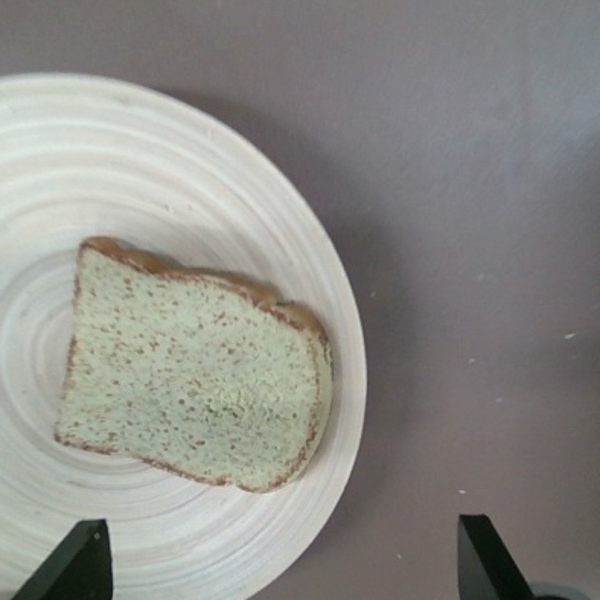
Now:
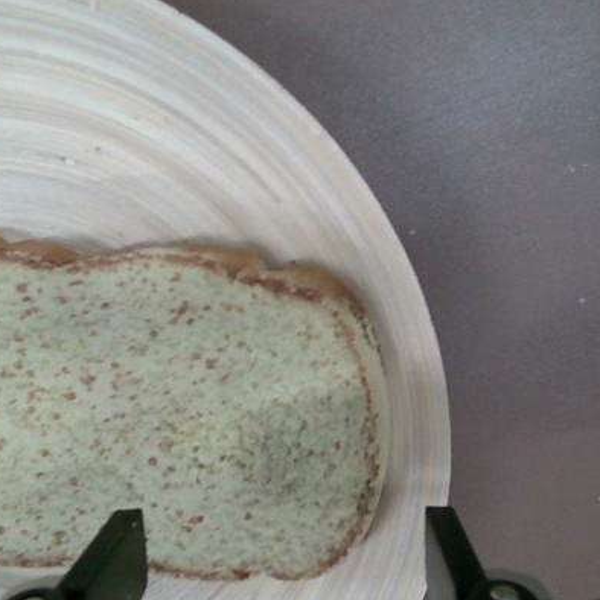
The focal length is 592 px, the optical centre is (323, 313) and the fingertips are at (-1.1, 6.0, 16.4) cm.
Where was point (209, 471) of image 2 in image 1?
[214, 415]
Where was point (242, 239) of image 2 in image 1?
[264, 280]
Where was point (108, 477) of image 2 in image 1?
[152, 405]
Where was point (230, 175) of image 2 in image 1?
[266, 242]
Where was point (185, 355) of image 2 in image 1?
[216, 343]
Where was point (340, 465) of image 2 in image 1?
[293, 427]
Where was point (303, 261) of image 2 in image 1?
[298, 302]
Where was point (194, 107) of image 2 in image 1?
[253, 200]
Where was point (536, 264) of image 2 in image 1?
[447, 331]
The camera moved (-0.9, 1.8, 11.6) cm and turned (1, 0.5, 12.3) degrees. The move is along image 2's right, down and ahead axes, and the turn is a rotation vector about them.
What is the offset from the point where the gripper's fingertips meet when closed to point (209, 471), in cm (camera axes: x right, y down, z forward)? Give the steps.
Same point in image 1: (214, 415)
Lens distortion: small
With the camera's turn undone = (214, 415) rotated by (-1, -0.5, -12.3) degrees = (234, 447)
Shift in x = 234 - 209 = 25 px
Pixels from centre = 234 - 323 = -89 px
Depth = (focal length * move right - pixels from centre * move ahead) / shift = (592 * (-0.9) - (-89) * 11.6) / 25 = (-532.8 - (-1032.4)) / 25 = 499.6 / 25 = 20.0 cm
Right of the camera = (x - centre x) * depth / focal length = (209 - 323) * 20.0 / 592 = -3.9 cm
Down from the camera = (y - centre y) * depth / focal length = (471 - 313) * 20.0 / 592 = 5.3 cm
Offset = (right, down, depth) - fingertips = (-3.9, 5.3, 20.0) - (-1.1, 6.0, 16.4) = (-2.8, -0.7, 3.6) cm
If I closed now, would that point be between the fingertips? no
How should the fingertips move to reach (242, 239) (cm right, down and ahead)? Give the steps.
Same point in image 1: (264, 280)
Lens distortion: small
With the camera's turn undone = (264, 280) rotated by (-1, -0.5, -12.3) degrees = (254, 304)
Shift in y = 304 - 239 = 65 px
Pixels from centre = 304 - 313 = -9 px
Depth = (focal length * move down - pixels from centre * move ahead) / shift = (592 * 1.8 - (-9) * 11.6) / 65 = (1065.6 - (-104.4)) / 65 = 1170 / 65 = 18.0 cm
Right of the camera = (x - centre x) * depth / focal length = (242 - 323) * 18.0 / 592 = -2.5 cm
Down from the camera = (y - centre y) * depth / focal length = (239 - 313) * 18.0 / 592 = -2.2 cm
Offset = (right, down, depth) - fingertips = (-2.5, -2.2, 18.0) - (-1.1, 6.0, 16.4) = (-1.4, -8.2, 1.6) cm
If I closed now, would that point be between the fingertips? no
